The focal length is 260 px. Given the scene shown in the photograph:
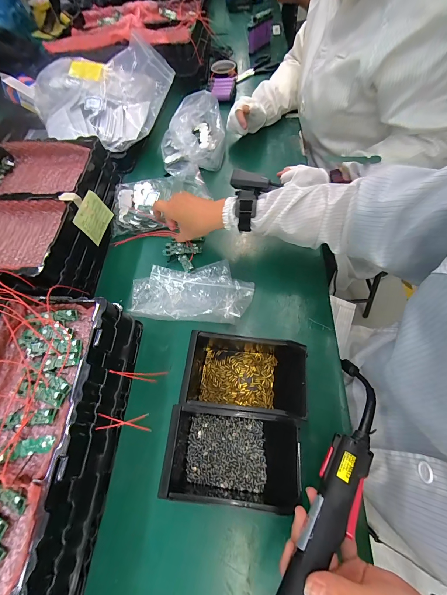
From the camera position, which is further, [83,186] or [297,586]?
[83,186]

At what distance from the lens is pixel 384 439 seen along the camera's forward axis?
35.5 cm

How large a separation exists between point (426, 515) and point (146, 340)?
43.3cm

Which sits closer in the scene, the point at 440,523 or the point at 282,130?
the point at 440,523

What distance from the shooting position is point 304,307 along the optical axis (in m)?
0.481

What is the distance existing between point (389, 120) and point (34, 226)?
696mm

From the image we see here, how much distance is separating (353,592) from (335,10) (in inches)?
32.16

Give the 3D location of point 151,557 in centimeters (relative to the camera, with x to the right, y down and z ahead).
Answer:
(-9.9, 36.0, 36.2)

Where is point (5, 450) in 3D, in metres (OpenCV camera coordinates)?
(-0.284, 0.200, 0.342)

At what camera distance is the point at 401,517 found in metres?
0.300

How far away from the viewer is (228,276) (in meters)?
0.521

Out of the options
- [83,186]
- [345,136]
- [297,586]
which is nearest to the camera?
[297,586]

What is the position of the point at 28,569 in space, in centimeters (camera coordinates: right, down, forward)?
(-19.8, 27.7, 26.6)

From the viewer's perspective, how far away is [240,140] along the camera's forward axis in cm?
72.8

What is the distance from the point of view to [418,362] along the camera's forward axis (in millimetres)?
270

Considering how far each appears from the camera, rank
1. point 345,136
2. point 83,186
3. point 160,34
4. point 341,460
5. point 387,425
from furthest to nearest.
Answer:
point 160,34, point 83,186, point 345,136, point 387,425, point 341,460

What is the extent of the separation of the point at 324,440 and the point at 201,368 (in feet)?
0.698

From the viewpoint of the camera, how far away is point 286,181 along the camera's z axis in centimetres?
56.2

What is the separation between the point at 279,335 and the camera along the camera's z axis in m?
0.462

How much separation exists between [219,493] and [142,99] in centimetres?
89.8

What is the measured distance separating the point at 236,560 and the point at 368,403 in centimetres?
26.9

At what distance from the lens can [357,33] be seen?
468mm

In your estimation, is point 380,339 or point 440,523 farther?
point 380,339
